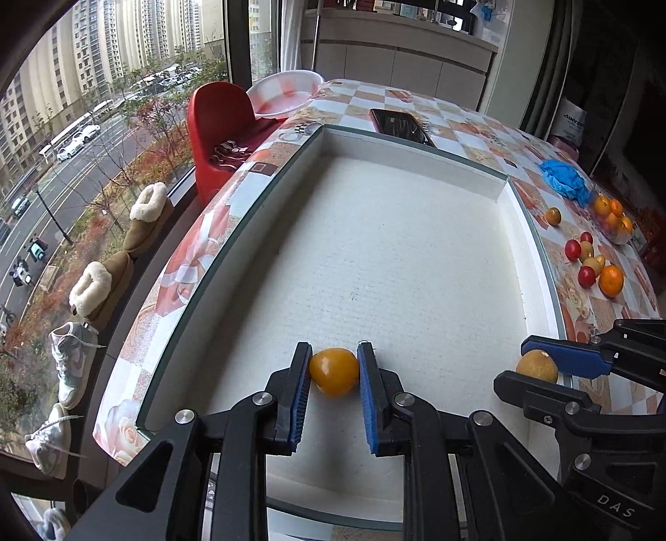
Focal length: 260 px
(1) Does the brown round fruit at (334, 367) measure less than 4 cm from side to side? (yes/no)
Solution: yes
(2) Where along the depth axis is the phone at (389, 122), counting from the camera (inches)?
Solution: 12.5 in
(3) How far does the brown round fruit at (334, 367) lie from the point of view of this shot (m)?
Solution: 0.103 m
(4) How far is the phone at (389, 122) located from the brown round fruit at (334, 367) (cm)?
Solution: 35.4 cm
